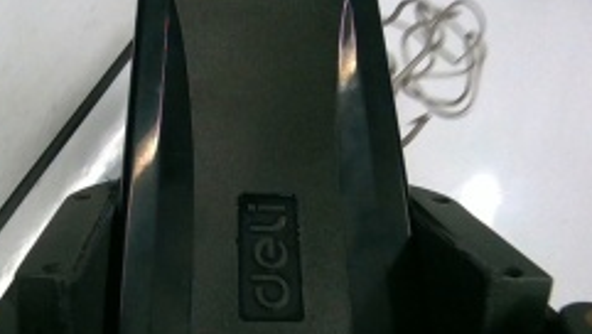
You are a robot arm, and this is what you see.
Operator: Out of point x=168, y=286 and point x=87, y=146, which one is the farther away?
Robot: point x=87, y=146
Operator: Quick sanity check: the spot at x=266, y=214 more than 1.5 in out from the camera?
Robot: yes
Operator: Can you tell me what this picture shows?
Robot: A dark object marked "deli" sits between black gripper fingers above a pale, shiny surface, with some curved metal pieces behind it.
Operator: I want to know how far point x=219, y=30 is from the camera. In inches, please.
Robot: That's 3.5 in.
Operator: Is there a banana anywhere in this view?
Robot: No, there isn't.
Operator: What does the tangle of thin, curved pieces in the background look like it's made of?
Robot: It looks like it's made of shiny, silvery metal.
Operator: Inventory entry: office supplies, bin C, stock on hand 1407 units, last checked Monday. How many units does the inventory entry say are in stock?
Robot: 1407 units
